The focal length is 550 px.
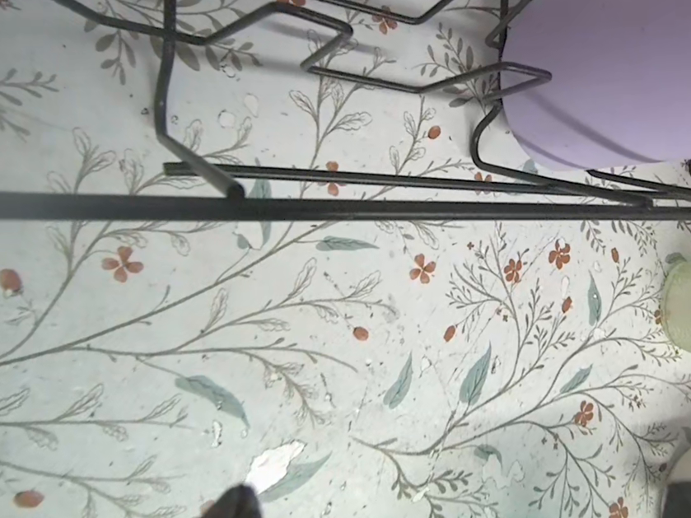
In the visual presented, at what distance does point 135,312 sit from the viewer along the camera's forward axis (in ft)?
0.779

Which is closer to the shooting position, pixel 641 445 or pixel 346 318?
pixel 346 318

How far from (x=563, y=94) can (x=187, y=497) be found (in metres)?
0.220

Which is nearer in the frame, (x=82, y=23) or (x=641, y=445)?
(x=82, y=23)

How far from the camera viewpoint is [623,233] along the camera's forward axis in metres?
0.330

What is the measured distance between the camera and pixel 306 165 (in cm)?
25.3

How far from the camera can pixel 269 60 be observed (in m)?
0.243

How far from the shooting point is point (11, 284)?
8.78 inches

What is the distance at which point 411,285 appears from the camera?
0.910 feet

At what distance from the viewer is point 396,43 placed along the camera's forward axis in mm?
261

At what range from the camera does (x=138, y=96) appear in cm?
22.9

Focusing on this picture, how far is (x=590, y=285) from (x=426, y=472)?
141 mm

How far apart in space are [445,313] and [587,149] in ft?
0.351

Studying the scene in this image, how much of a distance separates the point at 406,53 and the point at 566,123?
85 millimetres

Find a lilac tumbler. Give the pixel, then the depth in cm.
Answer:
[676, 61], 17.5 cm

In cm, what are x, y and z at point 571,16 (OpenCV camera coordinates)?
(9.9, -10.1, 22.4)

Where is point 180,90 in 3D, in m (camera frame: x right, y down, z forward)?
(-0.062, -0.063, 0.234)

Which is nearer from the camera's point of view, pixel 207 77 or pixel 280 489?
pixel 207 77
